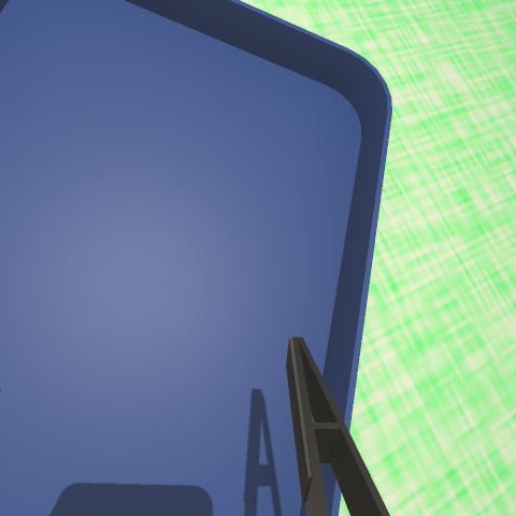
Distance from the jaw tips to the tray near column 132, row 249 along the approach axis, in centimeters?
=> About 6.6 cm.
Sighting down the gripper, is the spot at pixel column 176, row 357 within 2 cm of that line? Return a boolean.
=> False
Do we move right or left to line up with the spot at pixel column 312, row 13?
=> Hmm, right.
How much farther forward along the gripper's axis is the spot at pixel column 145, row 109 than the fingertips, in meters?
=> 0.129 m.
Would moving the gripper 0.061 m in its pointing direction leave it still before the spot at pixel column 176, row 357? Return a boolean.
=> False
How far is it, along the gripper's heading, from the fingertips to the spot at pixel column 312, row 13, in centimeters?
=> 22.5 cm in the pointing direction.
